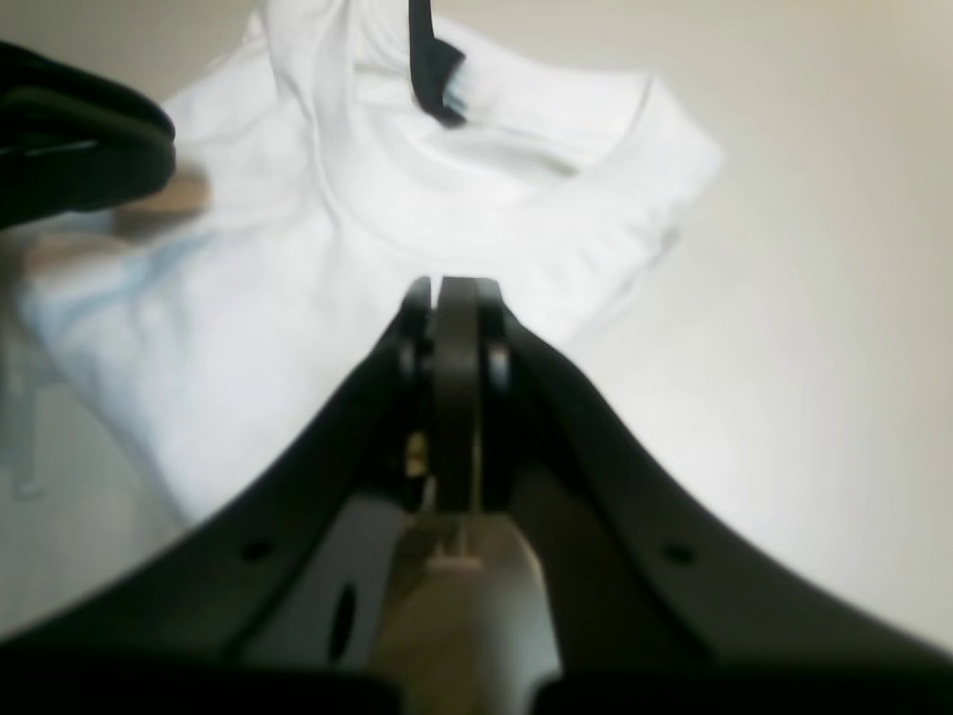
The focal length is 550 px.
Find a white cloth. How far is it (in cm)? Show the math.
Position in the image: (205, 325)
Edge pixels: (121, 438), (543, 66)
Span in the image = sqrt((543 - 121)^2 + (438 - 66)^2) = 563 px
Actual span: about 22.6 cm
Distance = focal length * actual span / span in the image = 550 * 22.6 / 563 = 22.1 cm
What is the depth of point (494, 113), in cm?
21.9
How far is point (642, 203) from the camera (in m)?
0.20
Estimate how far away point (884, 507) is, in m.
0.16
